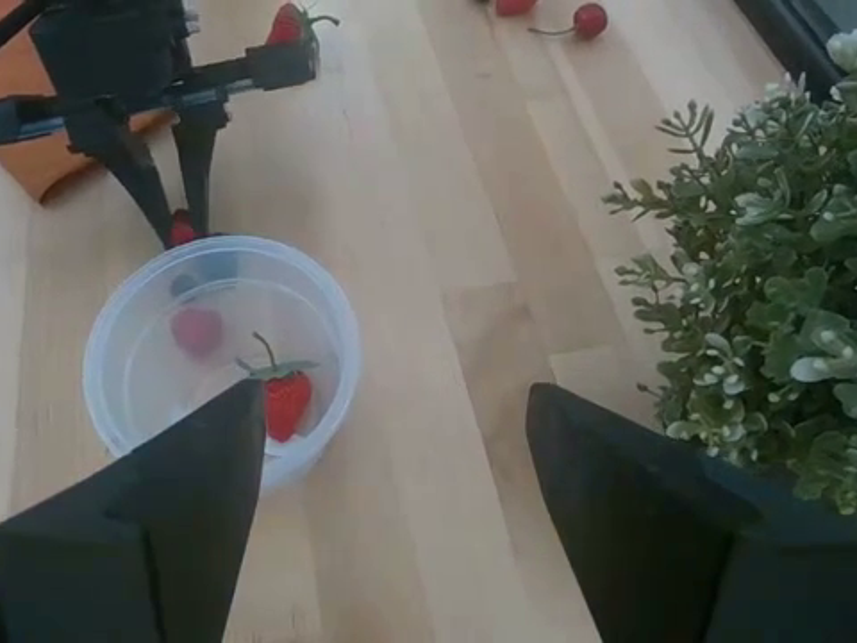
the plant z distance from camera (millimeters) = 149
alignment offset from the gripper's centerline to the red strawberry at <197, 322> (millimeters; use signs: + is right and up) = [-83, -42]
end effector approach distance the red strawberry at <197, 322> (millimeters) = 160
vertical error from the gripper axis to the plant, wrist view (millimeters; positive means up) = 7
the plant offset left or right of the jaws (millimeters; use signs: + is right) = 101
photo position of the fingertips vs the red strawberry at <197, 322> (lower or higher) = lower
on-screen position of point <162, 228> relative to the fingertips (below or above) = above
